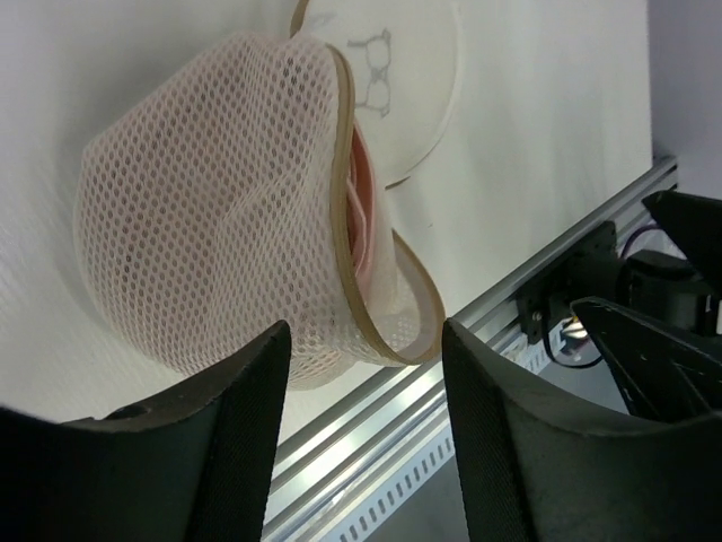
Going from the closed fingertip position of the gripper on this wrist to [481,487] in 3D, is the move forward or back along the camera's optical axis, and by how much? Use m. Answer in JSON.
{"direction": "back", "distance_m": 0.050}

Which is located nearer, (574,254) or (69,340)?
(69,340)

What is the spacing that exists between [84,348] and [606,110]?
572 millimetres

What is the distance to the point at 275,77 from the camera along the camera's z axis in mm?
185

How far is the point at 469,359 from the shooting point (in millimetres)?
108

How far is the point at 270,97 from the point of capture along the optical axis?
0.187 metres

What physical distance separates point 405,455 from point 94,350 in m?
0.277

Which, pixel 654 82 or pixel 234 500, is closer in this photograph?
pixel 234 500

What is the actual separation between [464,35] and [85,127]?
11.55 inches

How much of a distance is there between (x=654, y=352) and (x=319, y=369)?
139mm

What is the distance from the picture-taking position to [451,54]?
1.186 ft

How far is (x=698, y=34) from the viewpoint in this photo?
1.861ft

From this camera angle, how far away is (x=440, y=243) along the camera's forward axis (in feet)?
1.278

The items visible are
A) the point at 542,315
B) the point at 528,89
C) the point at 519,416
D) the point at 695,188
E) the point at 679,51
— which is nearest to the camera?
the point at 519,416

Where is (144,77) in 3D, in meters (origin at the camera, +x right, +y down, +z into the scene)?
(-0.119, -0.105, 0.235)

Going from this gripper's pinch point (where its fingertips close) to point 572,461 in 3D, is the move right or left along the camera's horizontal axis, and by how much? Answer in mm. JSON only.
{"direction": "right", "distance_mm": 27}

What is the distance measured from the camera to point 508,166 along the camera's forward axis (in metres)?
0.428

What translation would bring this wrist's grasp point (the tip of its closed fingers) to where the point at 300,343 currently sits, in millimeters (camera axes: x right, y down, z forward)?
(-26, 11, 36)

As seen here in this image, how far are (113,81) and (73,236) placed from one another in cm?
8.3

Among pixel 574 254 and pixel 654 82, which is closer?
pixel 574 254

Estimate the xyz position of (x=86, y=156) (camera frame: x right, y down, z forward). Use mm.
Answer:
(-134, -55, 208)

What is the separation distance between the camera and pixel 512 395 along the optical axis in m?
0.085

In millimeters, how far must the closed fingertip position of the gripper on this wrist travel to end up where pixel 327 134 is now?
78

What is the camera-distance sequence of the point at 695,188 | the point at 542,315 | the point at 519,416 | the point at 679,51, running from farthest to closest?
the point at 695,188 > the point at 679,51 > the point at 542,315 > the point at 519,416

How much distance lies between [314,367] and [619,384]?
13.2 centimetres

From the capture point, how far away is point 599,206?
549 millimetres

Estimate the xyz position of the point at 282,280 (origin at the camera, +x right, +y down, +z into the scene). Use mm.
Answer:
(-34, 3, 179)
